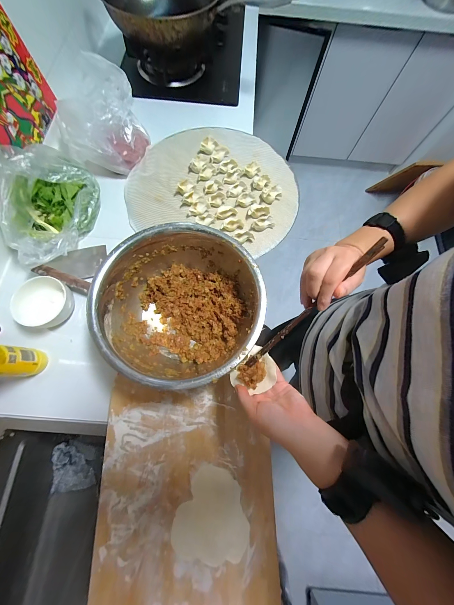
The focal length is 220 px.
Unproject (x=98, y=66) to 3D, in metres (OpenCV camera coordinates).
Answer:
(-0.338, -0.623, 0.573)

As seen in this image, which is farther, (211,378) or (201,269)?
(201,269)

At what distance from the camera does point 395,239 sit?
0.317 meters

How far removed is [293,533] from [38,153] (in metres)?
1.670

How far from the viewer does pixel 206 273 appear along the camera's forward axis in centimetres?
51.2

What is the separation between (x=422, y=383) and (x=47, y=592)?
0.915 meters

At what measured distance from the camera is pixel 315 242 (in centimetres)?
164.5

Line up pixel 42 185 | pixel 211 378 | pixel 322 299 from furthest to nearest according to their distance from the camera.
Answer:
pixel 42 185 → pixel 211 378 → pixel 322 299

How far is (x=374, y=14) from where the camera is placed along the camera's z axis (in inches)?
42.33

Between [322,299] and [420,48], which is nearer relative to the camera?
[322,299]

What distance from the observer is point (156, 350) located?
1.478 feet

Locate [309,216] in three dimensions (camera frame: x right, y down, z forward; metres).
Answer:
(0.647, -0.683, 1.732)

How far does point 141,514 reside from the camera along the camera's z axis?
36.1 cm

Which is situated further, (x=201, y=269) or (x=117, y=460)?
(x=201, y=269)

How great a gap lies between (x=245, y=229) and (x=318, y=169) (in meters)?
1.727

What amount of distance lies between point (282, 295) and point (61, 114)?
123.5cm

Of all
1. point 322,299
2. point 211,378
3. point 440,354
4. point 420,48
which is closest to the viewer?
point 440,354

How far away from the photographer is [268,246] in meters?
0.554

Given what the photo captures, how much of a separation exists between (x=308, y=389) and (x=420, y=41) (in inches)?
66.49

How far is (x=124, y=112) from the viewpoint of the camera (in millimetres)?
559

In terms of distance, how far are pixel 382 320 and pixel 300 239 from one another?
1.434m

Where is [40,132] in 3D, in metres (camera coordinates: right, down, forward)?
(-0.492, -0.451, 0.574)

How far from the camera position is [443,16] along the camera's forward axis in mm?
966
